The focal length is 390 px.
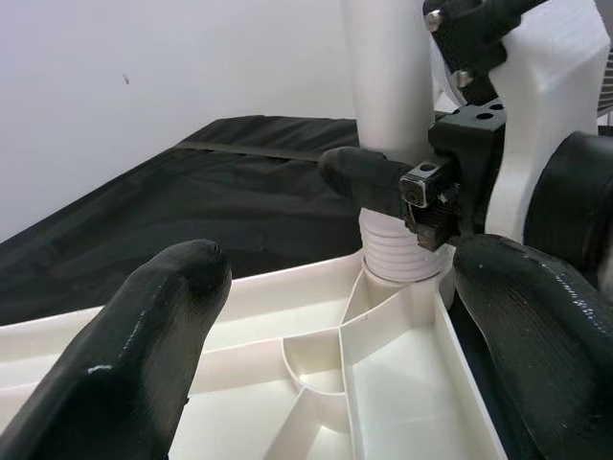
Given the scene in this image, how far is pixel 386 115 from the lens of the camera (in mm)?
167

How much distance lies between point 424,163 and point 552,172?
4.3cm

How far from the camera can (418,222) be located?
154 mm

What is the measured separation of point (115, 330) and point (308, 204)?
0.968ft

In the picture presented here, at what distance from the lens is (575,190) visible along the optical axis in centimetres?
11.1

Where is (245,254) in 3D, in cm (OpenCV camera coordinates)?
(-5.1, 2.2, 31.7)

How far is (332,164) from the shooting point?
0.598 feet

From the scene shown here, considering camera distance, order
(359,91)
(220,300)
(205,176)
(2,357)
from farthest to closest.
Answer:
(205,176) → (2,357) → (359,91) → (220,300)

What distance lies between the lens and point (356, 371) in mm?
197

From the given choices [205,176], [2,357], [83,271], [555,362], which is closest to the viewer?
[555,362]

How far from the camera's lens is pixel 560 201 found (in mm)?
114

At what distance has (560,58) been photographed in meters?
0.104

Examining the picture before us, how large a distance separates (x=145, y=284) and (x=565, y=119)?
0.401ft

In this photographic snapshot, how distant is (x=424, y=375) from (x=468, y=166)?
0.105 m

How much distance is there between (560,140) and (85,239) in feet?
1.390

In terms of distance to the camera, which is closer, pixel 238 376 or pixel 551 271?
pixel 551 271

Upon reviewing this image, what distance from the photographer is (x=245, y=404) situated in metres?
0.198

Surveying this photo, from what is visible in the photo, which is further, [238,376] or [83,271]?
[83,271]

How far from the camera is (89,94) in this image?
487 millimetres

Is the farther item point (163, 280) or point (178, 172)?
point (178, 172)

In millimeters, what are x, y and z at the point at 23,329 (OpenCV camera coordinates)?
(-198, 70, 268)

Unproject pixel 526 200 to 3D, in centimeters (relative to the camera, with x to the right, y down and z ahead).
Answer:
(6.7, -0.8, 11.9)

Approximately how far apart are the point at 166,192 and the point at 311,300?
0.283 meters
